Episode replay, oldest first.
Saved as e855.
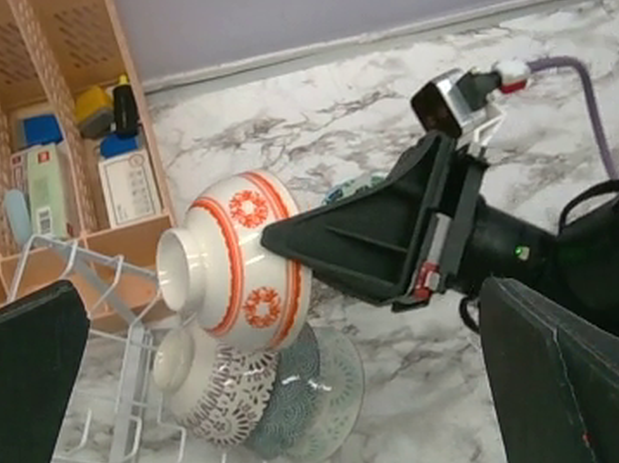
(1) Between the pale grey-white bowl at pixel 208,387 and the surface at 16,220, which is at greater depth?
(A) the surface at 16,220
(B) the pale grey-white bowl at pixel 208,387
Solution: (A) the surface at 16,220
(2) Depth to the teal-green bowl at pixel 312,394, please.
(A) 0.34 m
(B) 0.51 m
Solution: (B) 0.51 m
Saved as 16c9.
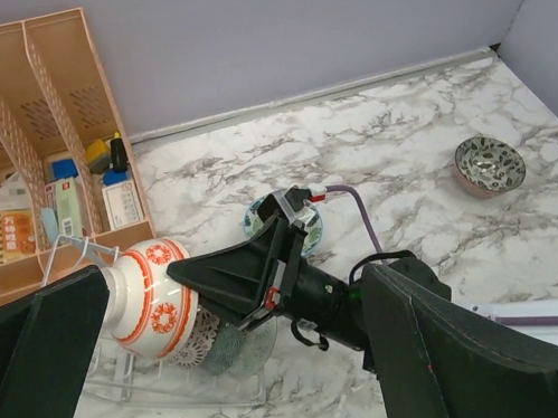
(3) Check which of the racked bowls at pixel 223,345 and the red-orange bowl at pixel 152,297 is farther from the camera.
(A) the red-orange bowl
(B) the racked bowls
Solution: (B) the racked bowls
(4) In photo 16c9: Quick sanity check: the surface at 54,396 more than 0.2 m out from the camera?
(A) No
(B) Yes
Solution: (A) No
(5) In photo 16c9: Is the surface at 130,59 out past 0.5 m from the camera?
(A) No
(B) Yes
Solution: (B) Yes
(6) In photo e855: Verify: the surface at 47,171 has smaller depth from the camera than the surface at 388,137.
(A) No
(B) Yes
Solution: (B) Yes
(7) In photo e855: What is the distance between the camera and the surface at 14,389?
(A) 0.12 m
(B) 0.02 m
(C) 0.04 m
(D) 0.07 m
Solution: (A) 0.12 m
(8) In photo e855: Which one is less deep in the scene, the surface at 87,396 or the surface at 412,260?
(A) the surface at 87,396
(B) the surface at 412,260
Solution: (B) the surface at 412,260
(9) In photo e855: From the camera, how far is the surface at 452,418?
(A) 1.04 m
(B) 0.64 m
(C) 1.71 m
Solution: (B) 0.64 m
